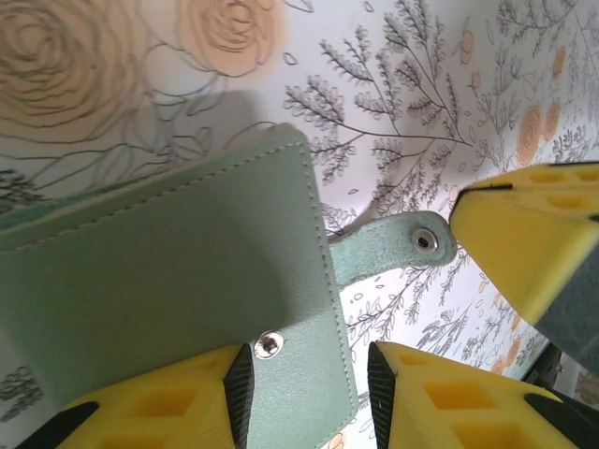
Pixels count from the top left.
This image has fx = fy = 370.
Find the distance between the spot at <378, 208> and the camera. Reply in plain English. From the viewpoint of this photo, the spot at <378, 208> is 14.5 cm away.
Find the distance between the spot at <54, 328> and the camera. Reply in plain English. From the viewpoint of this photo, the spot at <54, 328> is 7.0 cm away.
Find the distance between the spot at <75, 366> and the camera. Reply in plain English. From the viewpoint of this photo, the spot at <75, 366> is 7.4 cm away.
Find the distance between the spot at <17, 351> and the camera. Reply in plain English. From the viewpoint of this photo, the spot at <17, 351> is 7.1 cm away.
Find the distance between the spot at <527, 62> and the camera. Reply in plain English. From the viewpoint of this photo, the spot at <527, 62> is 20.9 cm away.
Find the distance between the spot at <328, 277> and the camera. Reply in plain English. From the viewpoint of this photo, the spot at <328, 277> is 10.0 cm away.
